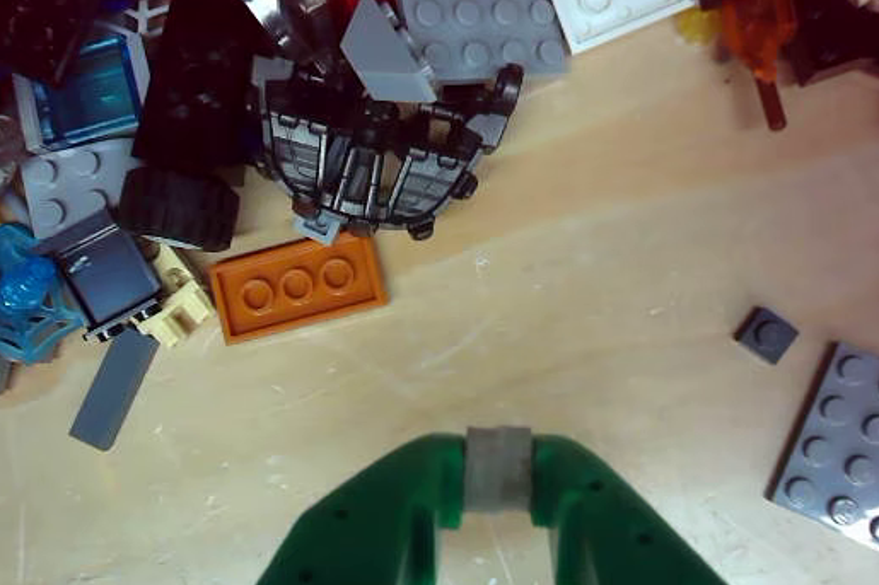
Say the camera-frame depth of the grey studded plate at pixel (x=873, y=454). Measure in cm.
Roughly 13.5 centimetres
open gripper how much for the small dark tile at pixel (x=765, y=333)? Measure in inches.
Roughly 0.5 inches
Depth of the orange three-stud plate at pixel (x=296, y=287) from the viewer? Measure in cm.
Roughly 14.5 centimetres
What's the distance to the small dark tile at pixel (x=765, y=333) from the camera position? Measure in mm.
Roughly 139 millimetres
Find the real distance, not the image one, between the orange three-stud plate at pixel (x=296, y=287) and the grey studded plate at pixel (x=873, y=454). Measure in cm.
Roughly 14.0 centimetres
